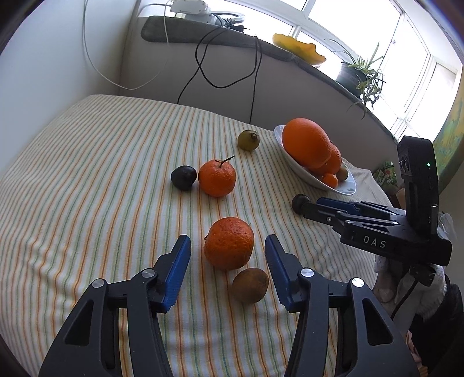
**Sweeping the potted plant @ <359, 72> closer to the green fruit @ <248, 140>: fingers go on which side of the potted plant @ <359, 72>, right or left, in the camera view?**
right

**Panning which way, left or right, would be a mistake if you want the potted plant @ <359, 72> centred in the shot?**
left

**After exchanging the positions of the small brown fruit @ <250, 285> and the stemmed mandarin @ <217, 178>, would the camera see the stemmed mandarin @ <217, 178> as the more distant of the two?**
no

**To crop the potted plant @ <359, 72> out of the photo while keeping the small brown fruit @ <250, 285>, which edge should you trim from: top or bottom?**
top

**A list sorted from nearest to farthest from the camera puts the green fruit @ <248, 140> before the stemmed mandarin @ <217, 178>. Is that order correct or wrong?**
wrong

